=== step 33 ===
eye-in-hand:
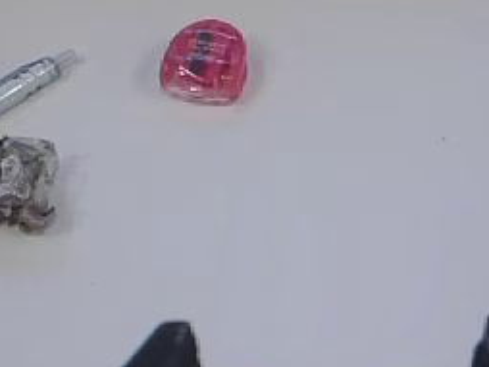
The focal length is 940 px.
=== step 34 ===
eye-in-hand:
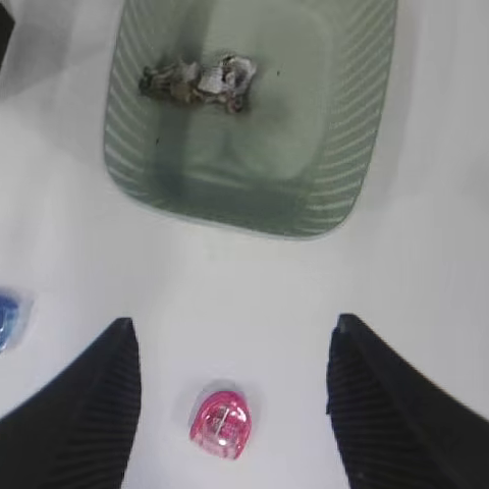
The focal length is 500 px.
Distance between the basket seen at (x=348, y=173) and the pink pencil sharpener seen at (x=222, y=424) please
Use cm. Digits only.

18.4

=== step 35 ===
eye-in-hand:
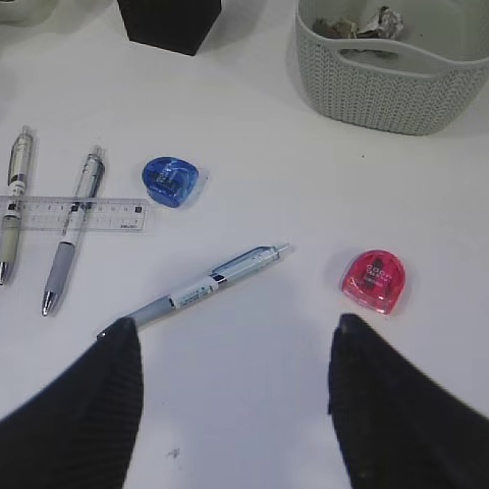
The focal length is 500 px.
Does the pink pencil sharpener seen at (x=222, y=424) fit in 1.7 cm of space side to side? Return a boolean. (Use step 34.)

false

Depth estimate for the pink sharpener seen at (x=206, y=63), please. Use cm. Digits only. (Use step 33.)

43.0

